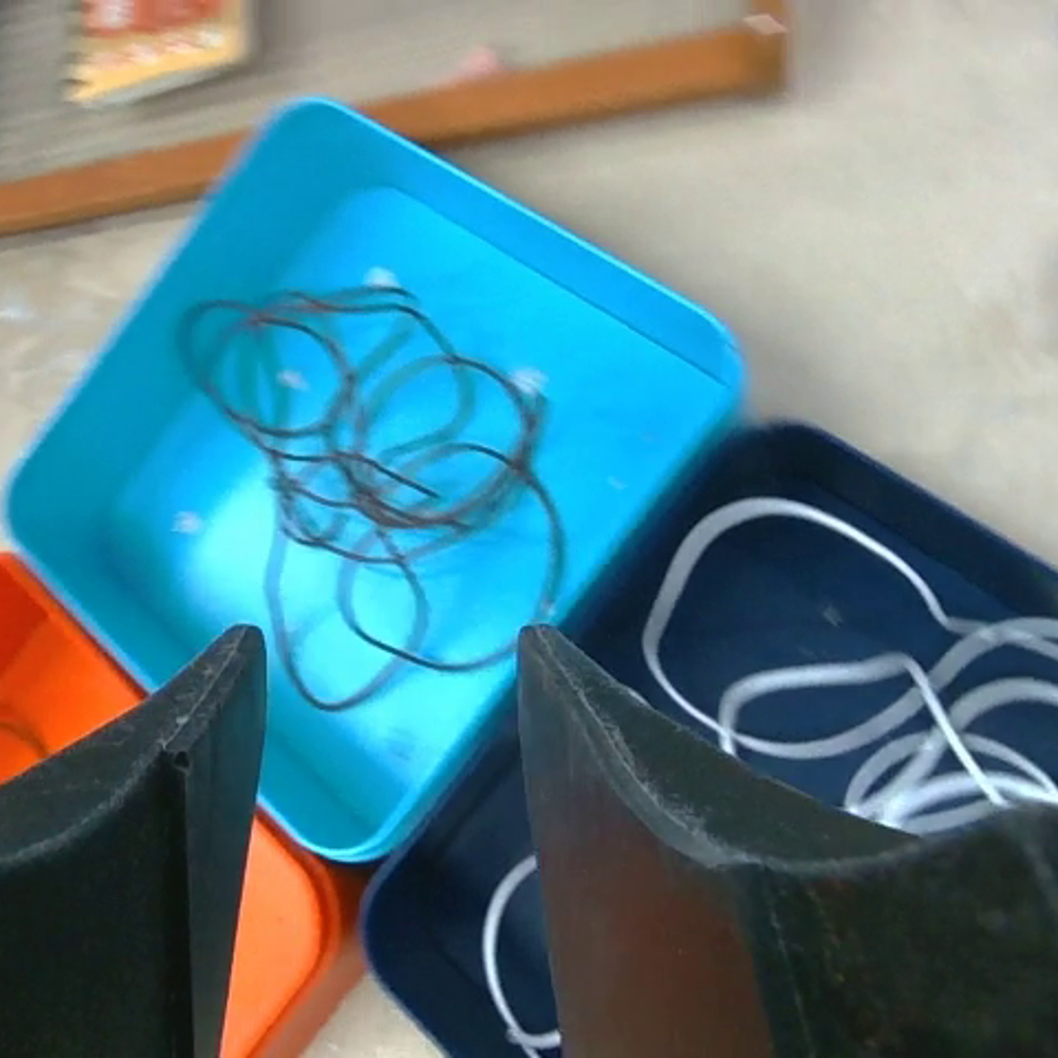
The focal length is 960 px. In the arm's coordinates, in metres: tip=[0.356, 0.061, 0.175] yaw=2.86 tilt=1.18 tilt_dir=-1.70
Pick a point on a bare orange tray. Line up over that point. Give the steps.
Bare orange tray: pixel (715, 65)
Spot straight below the gripper: (587, 719)
Offset right in the picture: about 0.057 m
Offset up in the picture: about 0.202 m
Picture right, in the arm's axes = (cos(yaw), sin(yaw)) = (cos(2.86), sin(2.86)) = (-0.961, 0.278)
Picture up, in the arm's axes = (-sin(yaw), cos(yaw)) = (-0.278, -0.961)
Move = offset right * picture right + offset up * picture up = 0.057 * (-0.961, 0.278) + 0.202 * (-0.278, -0.961) = (-0.111, -0.178) m
Target = tip + move = (0.356, 0.061) + (-0.111, -0.178) = (0.245, -0.117) m
Distance to move = sqrt((-0.111)^2 + (-0.178)^2) = 0.210 m
Lined up before the move (within 0.02 m)? 0.210 >= 0.02, so no
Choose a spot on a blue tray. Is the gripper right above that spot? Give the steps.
Blue tray: pixel (137, 497)
Spot straight below the gripper: (587, 719)
Offset right in the picture: about -0.170 m
Offset up in the picture: about 0.091 m
Picture right, in the arm's axes = (cos(yaw), sin(yaw)) = (cos(2.86), sin(2.86)) = (-0.961, 0.278)
Picture up, in the arm's axes = (-sin(yaw), cos(yaw)) = (-0.278, -0.961)
Move = offset right * picture right + offset up * picture up = -0.170 * (-0.961, 0.278) + 0.091 * (-0.278, -0.961) = (0.138, -0.135) m
Target = tip + move = (0.356, 0.061) + (0.138, -0.135) = (0.494, -0.074) m
Distance to move = sqrt(0.138^2 + (-0.135)^2) = 0.193 m
Lined up (within 0.02 m)? 0.193 >= 0.02, so no
